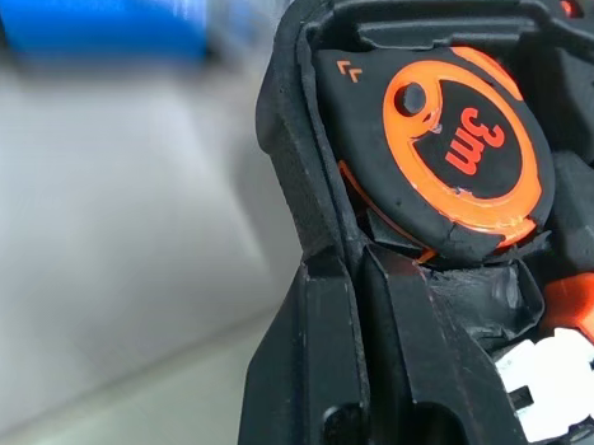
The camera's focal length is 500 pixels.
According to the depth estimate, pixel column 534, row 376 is 0.101m from the camera.
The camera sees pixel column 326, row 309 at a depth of 0.070m.
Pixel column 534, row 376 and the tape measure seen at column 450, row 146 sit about 0.052m from each other.
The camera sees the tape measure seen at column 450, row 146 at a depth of 0.112m.
